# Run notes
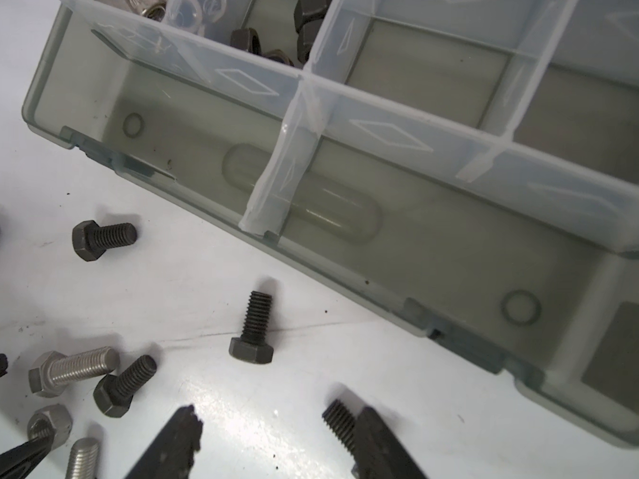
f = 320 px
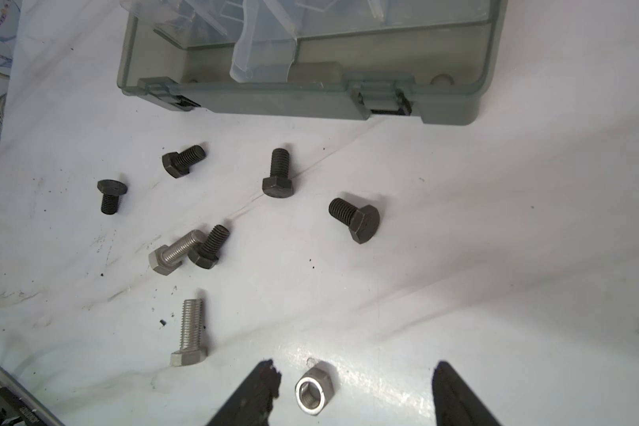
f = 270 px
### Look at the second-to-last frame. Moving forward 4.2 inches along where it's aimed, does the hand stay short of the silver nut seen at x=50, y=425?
no

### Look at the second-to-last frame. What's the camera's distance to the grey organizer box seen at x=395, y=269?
roughly 6.4 inches

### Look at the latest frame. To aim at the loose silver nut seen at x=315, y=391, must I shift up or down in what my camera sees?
down

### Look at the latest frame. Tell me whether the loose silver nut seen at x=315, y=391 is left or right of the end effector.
left

